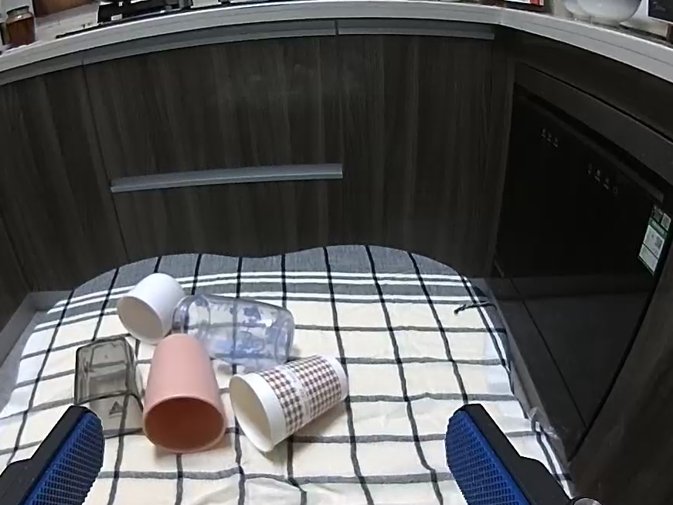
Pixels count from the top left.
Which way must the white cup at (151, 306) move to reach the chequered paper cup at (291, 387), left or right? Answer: right
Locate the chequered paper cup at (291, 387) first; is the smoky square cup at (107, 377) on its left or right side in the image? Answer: left
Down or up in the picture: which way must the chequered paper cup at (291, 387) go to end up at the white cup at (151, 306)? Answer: up
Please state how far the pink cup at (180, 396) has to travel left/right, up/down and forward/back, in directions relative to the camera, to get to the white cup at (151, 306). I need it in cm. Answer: left 5.9 cm; up 6.7 cm; forward 13.4 cm
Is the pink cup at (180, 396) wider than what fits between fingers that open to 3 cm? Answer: yes
